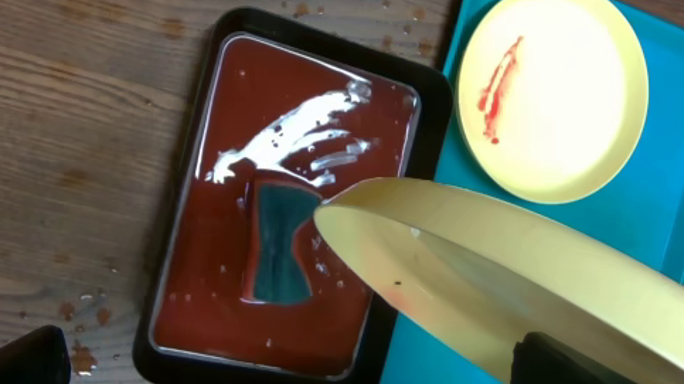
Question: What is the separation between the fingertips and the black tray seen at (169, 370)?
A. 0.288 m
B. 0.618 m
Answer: A.

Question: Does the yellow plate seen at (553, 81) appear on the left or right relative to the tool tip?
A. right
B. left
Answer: A.

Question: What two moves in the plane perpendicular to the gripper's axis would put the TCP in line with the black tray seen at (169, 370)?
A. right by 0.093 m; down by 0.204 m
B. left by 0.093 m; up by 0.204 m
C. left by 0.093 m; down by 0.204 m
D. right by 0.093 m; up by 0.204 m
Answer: C.

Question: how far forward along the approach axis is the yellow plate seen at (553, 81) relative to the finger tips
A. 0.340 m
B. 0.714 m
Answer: A.

